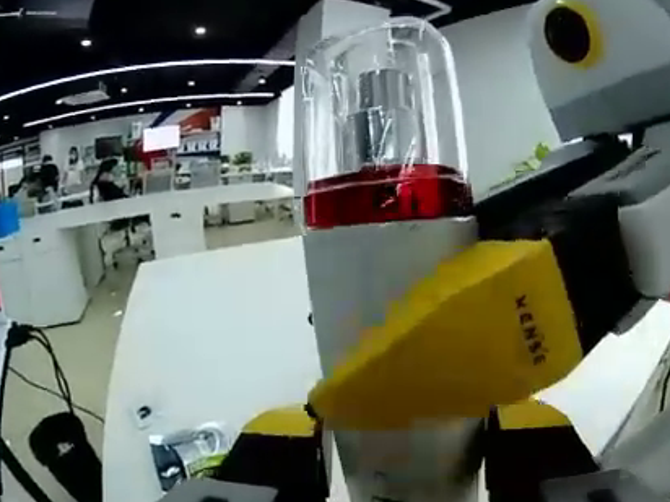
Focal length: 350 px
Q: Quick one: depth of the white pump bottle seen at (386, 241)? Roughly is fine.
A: 6 centimeters
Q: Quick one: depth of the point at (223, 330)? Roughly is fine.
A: 65 centimeters
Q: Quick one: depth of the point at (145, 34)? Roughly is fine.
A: 330 centimeters
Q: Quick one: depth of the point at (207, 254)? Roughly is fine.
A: 114 centimeters
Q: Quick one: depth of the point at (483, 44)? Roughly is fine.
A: 257 centimeters
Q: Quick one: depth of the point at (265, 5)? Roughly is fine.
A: 310 centimeters
